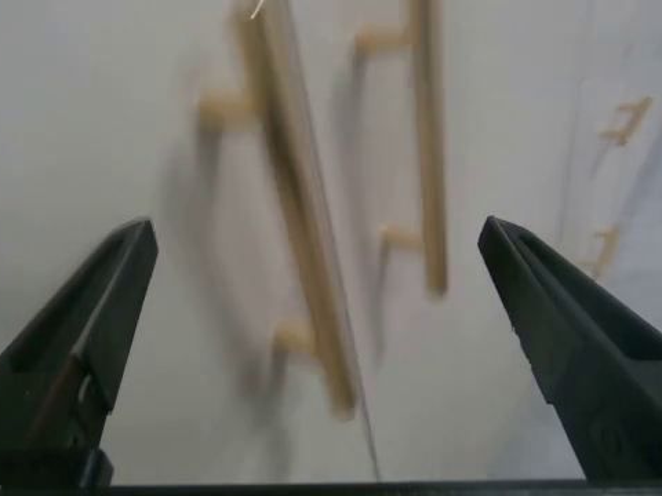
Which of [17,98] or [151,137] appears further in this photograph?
[151,137]

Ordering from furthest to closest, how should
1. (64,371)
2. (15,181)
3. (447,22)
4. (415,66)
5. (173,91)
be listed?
(447,22), (415,66), (173,91), (15,181), (64,371)

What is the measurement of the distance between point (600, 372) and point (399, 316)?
0.183m

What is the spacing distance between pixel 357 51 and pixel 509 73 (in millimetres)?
184

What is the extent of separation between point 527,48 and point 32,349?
366 millimetres

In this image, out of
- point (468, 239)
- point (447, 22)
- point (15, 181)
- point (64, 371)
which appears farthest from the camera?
point (468, 239)

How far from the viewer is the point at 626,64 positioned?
27.44 inches

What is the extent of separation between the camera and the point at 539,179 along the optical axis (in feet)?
1.475

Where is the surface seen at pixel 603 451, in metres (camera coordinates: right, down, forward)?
(0.050, 0.037, 0.085)

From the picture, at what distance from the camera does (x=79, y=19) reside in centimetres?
9.4

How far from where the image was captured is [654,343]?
0.087 m

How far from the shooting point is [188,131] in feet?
0.408

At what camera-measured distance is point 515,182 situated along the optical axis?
1.262 ft

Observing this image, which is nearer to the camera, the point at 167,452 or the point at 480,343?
the point at 167,452

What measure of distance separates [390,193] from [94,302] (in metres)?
0.164

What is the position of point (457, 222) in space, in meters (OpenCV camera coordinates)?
(0.083, -0.017, 0.307)

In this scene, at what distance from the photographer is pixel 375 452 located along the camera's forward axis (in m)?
0.286

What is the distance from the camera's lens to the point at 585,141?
0.589 metres

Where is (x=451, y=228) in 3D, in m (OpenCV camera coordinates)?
(0.078, -0.013, 0.302)

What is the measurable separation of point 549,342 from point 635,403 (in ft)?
0.077

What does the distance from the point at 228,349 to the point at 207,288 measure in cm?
2.8

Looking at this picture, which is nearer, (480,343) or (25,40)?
(25,40)

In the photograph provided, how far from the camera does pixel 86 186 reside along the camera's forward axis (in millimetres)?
104
